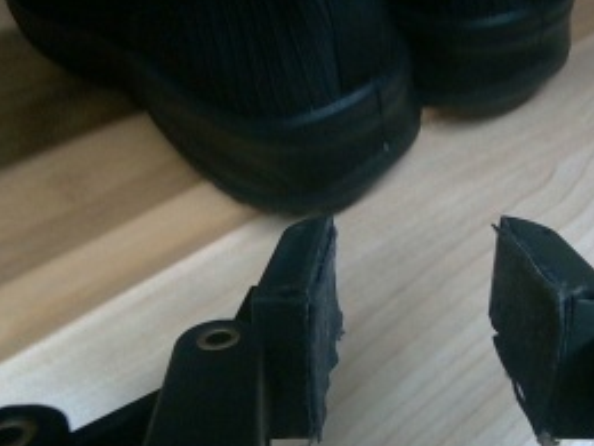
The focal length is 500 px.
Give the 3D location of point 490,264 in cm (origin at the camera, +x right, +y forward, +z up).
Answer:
(7.2, 17.6, -1.5)

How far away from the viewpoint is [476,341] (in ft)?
0.527

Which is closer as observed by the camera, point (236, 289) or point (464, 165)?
point (236, 289)

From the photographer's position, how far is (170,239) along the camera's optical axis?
0.187 meters

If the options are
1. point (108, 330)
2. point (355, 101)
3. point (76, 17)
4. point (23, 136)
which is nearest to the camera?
point (355, 101)

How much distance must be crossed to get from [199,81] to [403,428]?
4.95 inches

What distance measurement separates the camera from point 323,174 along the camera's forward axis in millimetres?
165

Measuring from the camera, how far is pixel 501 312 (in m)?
0.088

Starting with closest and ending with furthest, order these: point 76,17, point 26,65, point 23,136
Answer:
point 76,17 < point 23,136 < point 26,65

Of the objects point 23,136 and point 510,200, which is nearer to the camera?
point 510,200

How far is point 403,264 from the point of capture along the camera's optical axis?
18.0cm

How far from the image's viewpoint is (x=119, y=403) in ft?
0.541

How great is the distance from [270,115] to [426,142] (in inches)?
3.36

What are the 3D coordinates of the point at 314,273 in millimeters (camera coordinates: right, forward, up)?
(3, 77, -8)

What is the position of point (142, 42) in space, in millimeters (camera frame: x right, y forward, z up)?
(-50, 174, 59)

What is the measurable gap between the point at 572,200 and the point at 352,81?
10.5 centimetres

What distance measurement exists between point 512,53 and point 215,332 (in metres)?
0.166

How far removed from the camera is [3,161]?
22.3 cm

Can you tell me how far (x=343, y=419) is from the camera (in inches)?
6.01

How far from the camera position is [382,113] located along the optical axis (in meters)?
0.166

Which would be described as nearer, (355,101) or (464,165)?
(355,101)

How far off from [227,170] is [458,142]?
100mm

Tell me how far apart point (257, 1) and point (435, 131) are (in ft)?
0.335
